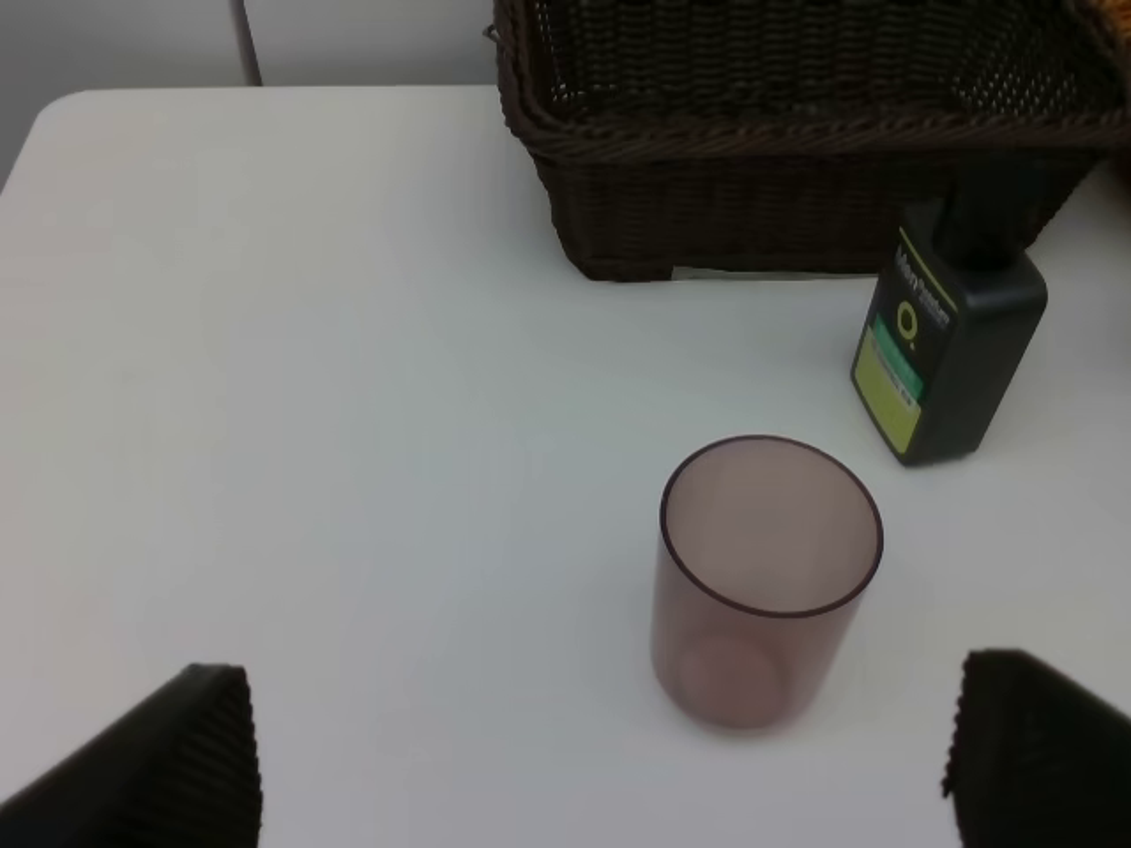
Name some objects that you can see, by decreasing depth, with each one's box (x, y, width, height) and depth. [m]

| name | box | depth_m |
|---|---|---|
| dark brown wicker basket | [493, 0, 638, 281] | 0.448 |
| black bottle | [852, 154, 196, 312] | 0.391 |
| pink translucent cup | [652, 436, 232, 294] | 0.384 |

